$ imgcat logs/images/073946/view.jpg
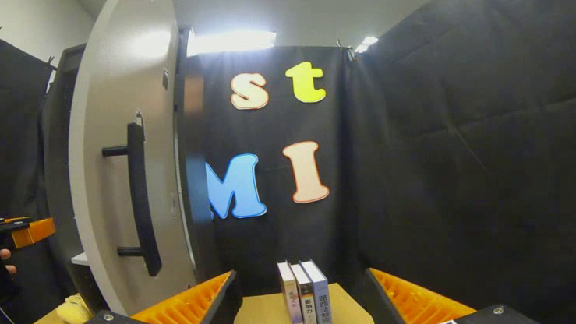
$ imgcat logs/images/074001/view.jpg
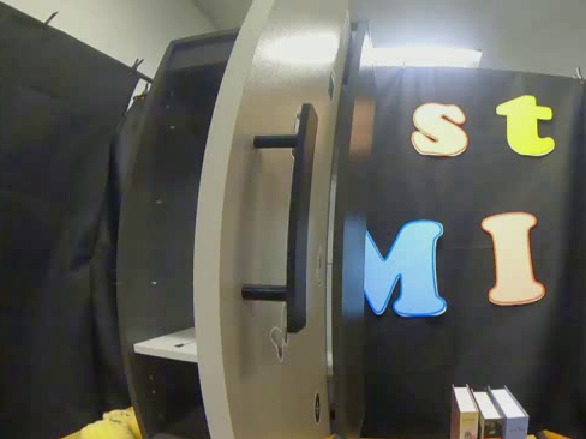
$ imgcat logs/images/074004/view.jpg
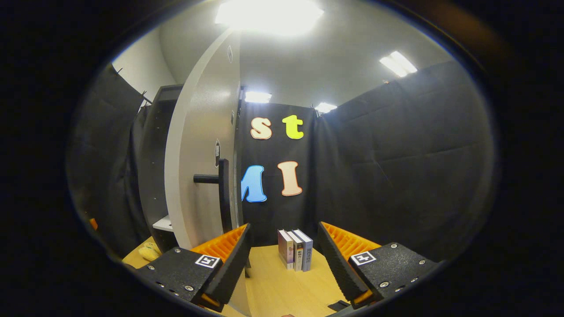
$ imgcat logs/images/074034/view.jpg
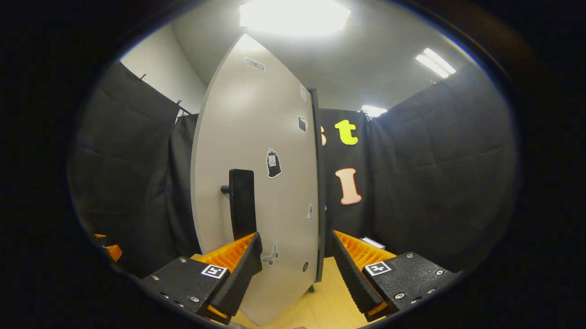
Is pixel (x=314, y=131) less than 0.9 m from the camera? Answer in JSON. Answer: {"result": true}
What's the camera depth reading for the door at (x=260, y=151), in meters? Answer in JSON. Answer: {"result_m": 0.215}
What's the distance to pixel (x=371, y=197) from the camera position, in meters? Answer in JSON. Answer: {"result_m": 0.981}
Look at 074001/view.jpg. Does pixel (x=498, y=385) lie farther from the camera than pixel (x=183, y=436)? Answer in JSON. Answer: {"result": true}
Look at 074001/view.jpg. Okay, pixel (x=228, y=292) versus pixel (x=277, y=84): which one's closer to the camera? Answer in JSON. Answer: {"result": "pixel (x=228, y=292)"}
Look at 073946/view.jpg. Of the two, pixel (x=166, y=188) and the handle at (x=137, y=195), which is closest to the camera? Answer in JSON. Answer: {"result": "handle at (x=137, y=195)"}
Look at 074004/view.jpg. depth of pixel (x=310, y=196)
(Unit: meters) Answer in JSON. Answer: {"result_m": 1.060}
